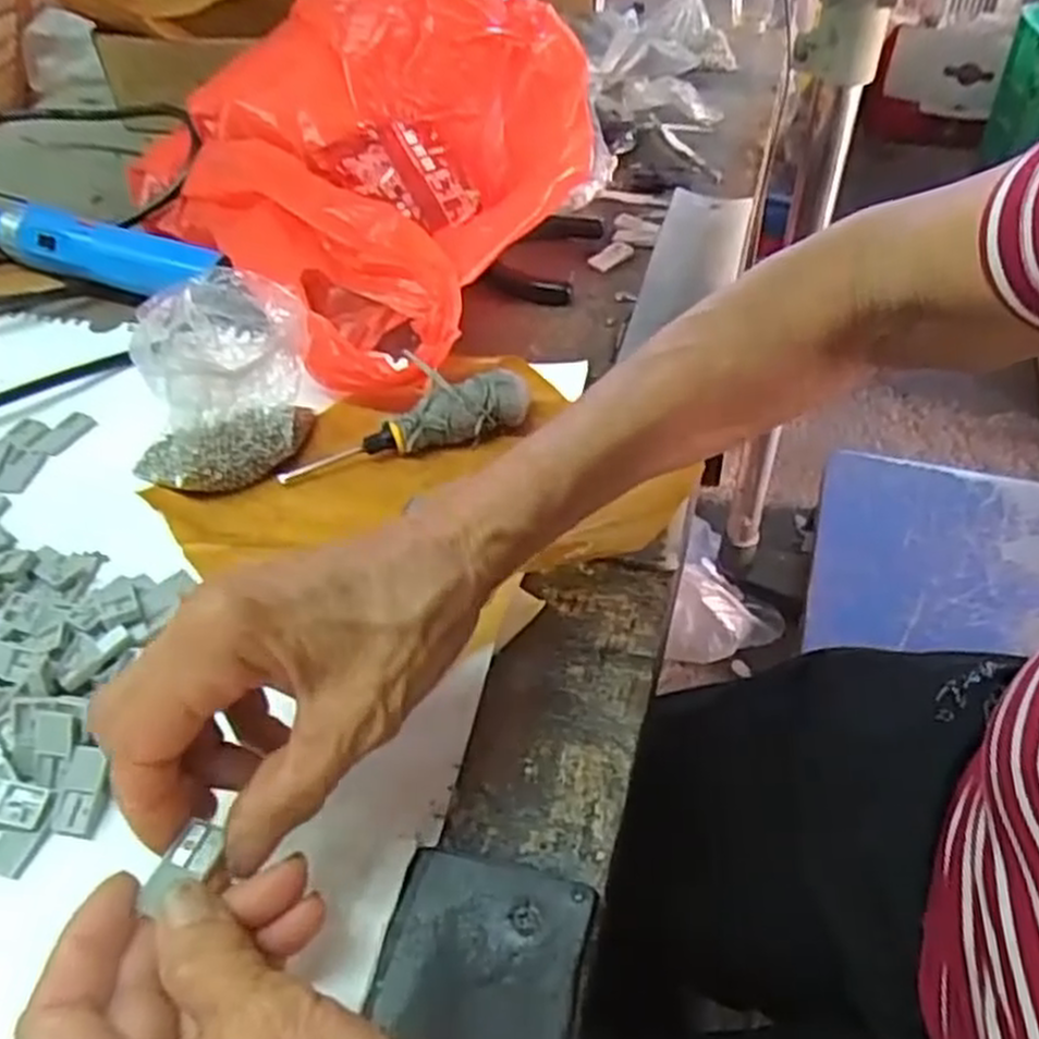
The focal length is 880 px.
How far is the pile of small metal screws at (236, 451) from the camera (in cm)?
41.2
